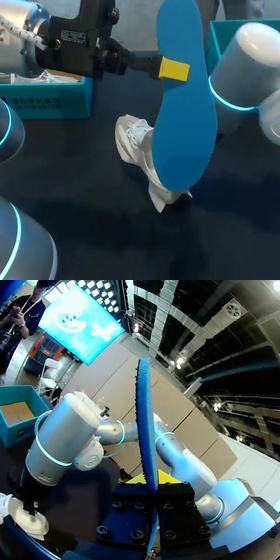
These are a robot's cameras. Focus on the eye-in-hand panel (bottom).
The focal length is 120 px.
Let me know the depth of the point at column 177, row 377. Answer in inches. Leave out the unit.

307.2

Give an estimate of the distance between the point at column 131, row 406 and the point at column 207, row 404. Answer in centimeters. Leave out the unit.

700.5

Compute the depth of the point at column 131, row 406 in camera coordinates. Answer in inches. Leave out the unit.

87.3

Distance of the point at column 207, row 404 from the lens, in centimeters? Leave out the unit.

738.8

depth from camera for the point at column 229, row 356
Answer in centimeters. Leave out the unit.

399.4

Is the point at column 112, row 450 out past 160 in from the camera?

No

